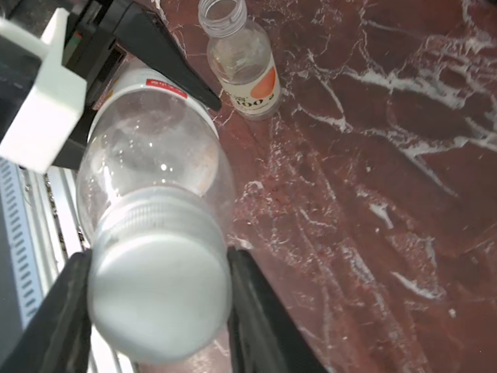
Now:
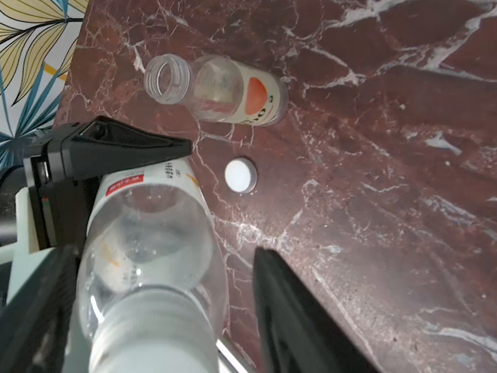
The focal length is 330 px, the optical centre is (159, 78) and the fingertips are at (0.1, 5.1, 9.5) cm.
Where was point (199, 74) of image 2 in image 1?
[246, 29]
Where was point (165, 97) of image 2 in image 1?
[209, 24]
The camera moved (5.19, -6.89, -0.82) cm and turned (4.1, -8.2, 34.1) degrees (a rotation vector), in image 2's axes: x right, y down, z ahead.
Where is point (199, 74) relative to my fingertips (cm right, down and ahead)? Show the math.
In image 1: (246, 29)
Lens distortion: small
With the camera's turn undone = (246, 29) rotated by (-4.1, 8.2, -34.1) degrees = (257, -5)
Disparity in y = -5 − 74 = -79 px
Pixels from centre = -5 − 78 = -83 px
Depth = (focal length × move down − pixels from centre × move ahead) / disparity = (330 × (-6.89) − (-83) × (-0.82)) / (-79) = (-2273.7 − 68.06) / (-79) = -2341.76 / (-79) = 29.6 cm
Right of the camera = (x − centre x) × depth / focal length = (199 − 159) × 29.6 / 330 = 3.6 cm
Down from the camera = (y − centre y) × depth / focal length = (74 − 78) × 29.6 / 330 = -0.4 cm
From the fingertips = (right, down, depth) − fingertips = (3.6, -0.4, 29.6) − (0.1, 5.1, 9.5) = (3.5, -5.5, 20.1) cm
Between the fingers? no
